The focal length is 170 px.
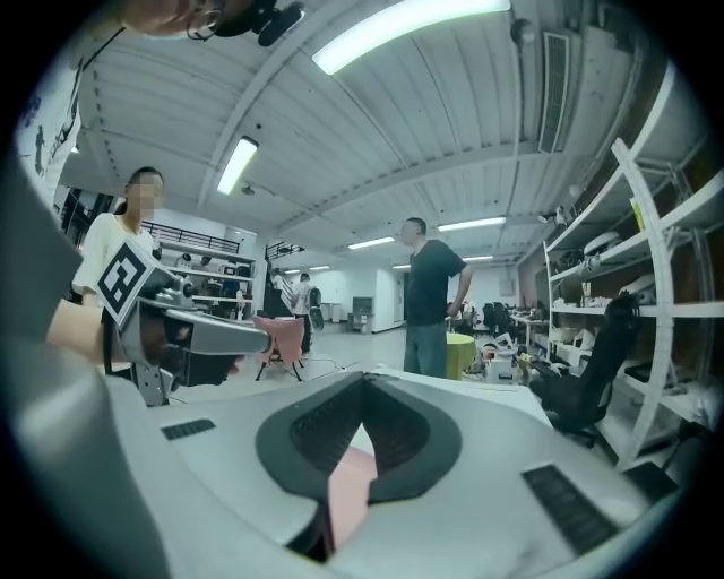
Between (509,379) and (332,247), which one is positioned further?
(332,247)

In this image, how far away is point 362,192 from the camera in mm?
2449

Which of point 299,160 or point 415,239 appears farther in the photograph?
point 299,160

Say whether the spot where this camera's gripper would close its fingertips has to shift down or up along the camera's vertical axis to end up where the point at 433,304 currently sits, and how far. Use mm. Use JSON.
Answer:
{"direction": "down", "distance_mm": 85}

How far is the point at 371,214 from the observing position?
11.215 feet

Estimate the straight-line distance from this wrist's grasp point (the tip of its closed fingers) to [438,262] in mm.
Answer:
1204

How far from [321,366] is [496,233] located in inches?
198.52

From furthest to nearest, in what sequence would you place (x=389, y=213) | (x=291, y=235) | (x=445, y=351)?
(x=291, y=235), (x=389, y=213), (x=445, y=351)

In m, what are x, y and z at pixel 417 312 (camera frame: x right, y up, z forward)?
(0.409, -0.201, 1.216)

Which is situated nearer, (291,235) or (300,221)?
(300,221)

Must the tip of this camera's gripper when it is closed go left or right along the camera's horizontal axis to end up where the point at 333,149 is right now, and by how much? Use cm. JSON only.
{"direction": "left", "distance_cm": 36.0}

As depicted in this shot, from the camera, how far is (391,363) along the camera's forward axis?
293.6cm

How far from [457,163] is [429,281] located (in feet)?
5.334

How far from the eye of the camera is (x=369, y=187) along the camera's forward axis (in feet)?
7.813

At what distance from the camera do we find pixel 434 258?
117.2cm

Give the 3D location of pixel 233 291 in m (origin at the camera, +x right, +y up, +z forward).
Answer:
(-2.569, -0.116, 2.935)

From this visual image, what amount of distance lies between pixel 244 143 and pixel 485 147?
2.634 meters

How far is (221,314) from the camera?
8.930 ft

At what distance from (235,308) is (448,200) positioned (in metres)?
4.568

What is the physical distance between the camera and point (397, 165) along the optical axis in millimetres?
2026

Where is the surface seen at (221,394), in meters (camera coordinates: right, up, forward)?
(-1.557, -1.200, 1.367)

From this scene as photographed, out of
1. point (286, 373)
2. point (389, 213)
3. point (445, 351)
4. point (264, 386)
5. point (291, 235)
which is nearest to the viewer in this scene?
point (445, 351)

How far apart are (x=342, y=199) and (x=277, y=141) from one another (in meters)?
1.352

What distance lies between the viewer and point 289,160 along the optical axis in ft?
6.286

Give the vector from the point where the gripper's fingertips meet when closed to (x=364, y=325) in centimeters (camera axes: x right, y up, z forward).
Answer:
(8.5, -129.2, 557.1)

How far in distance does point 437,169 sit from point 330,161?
1385mm

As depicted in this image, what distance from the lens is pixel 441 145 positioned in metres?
1.578
